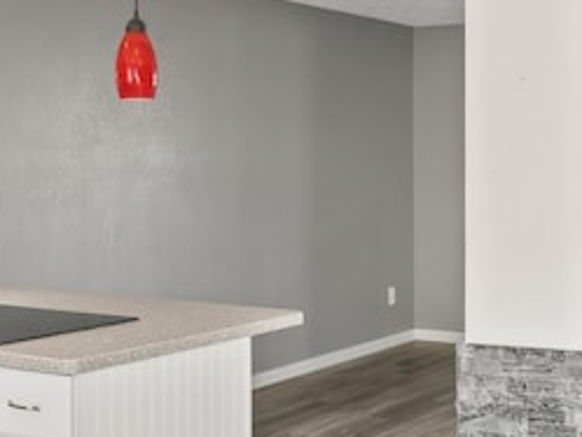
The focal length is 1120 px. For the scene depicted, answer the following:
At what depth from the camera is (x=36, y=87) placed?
543 centimetres

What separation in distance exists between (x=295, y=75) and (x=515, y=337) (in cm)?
437

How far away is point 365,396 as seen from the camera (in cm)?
672

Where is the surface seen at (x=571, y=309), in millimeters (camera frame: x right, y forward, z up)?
(741, 2940, -242)

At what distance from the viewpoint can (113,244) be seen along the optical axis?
19.4 ft

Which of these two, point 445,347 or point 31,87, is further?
point 445,347

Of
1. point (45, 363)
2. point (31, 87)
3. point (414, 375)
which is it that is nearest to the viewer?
point (45, 363)

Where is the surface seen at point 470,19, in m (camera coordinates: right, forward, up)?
(0.50, 3.05, 0.55)

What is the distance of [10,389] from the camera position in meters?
2.93

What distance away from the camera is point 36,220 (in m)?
5.48

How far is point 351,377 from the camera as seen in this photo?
728 cm

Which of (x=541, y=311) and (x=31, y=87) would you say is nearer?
(x=541, y=311)

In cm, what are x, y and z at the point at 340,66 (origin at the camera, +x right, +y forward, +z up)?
(34, 763, 104)

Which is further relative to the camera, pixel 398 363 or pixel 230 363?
pixel 398 363

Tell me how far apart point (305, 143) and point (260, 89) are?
608 mm

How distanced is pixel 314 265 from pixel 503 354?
14.5 ft

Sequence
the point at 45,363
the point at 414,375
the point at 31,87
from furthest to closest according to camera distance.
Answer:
1. the point at 414,375
2. the point at 31,87
3. the point at 45,363

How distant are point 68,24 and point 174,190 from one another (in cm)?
114

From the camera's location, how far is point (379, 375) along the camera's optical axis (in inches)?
289

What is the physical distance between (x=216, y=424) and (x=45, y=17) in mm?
2875

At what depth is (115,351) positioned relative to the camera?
9.47 ft

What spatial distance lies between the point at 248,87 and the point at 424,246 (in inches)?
95.4

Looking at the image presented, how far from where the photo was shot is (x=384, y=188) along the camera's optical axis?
822 centimetres
